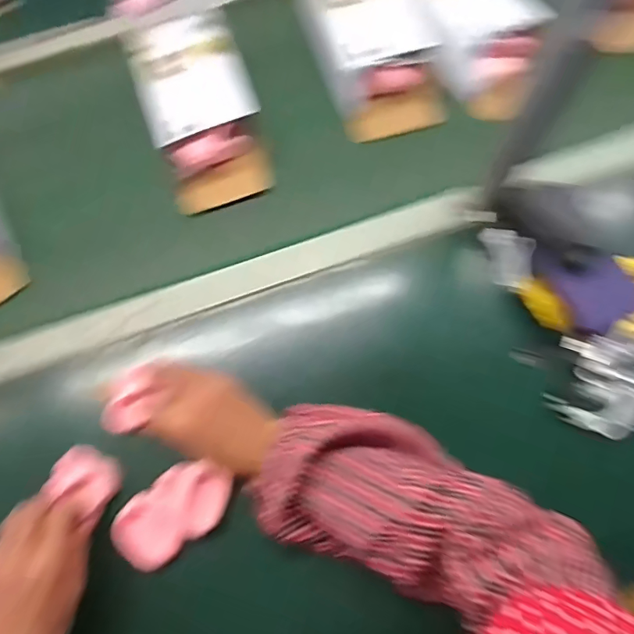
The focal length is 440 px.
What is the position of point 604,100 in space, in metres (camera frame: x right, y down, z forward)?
(0.454, -0.342, 0.688)

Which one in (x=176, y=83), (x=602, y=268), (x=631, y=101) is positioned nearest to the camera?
(x=602, y=268)

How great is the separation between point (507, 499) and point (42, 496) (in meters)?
0.39

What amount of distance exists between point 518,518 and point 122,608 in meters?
0.36

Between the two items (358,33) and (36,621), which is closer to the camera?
(36,621)

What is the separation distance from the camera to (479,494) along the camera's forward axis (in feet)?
1.11

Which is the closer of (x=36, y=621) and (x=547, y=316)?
(x=36, y=621)

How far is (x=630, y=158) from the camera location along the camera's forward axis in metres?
0.48

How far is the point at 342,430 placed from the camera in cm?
36.8

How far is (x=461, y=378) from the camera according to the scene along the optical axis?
2.672ft

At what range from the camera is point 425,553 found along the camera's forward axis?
0.34 m

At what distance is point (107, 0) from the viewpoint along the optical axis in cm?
58.7

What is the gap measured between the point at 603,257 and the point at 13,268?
0.65m

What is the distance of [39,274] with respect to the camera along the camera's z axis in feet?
1.95

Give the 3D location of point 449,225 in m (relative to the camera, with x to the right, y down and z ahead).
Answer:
(0.144, -0.100, 0.478)

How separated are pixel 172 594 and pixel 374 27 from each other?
668 mm

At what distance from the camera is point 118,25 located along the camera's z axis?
22.80 inches

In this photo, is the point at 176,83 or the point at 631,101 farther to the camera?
the point at 631,101

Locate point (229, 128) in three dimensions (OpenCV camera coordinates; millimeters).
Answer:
(-99, -213, 489)

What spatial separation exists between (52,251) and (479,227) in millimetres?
553

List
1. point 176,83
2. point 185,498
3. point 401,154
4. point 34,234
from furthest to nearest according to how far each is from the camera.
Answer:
point 401,154, point 34,234, point 176,83, point 185,498

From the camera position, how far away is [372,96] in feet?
1.67

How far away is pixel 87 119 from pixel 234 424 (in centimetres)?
47.2
